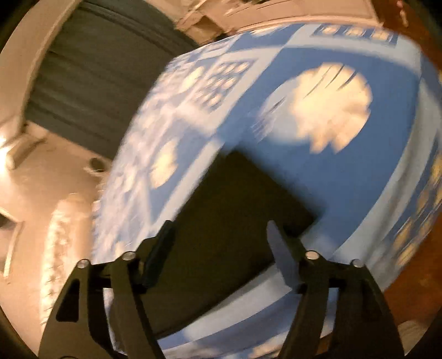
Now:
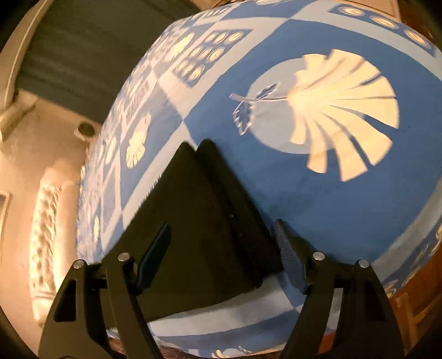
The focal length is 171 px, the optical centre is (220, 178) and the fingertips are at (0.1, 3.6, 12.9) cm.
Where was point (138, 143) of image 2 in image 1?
[164, 165]
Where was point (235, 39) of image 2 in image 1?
[244, 69]
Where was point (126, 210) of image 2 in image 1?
[156, 226]
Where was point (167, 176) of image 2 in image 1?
[201, 187]
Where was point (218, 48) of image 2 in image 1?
[231, 78]
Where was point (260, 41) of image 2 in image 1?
[266, 67]
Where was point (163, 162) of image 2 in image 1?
[194, 176]
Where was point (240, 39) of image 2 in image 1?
[249, 68]
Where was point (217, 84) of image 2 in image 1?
[236, 106]
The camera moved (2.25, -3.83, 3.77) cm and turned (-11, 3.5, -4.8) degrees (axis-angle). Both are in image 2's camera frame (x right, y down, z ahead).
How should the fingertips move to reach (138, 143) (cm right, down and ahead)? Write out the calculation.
Same point in image 1: (164, 165)
Lens distortion: too large to triangulate
Estimated depth ≈ 30.3 cm
Right of the camera ≈ -16.2 cm
Down from the camera ≈ -6.9 cm
From the fingertips = (right, down, depth) − fingertips = (-16.2, -6.9, 30.3) − (0.1, 3.6, 12.9) = (-16.3, -10.5, 17.4) cm
Is that point where the fingertips would close? no
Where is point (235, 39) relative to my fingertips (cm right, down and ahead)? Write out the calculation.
Same point in image 1: (244, 69)
Lens distortion: too large to triangulate
Estimated depth ≈ 18.8 cm
Right of the camera ≈ 2.1 cm
Down from the camera ≈ -20.5 cm
From the fingertips = (right, down, depth) − fingertips = (2.1, -20.5, 18.8) − (0.1, 3.6, 12.9) = (2.0, -24.1, 5.9) cm
Is that point where the fingertips would close? no
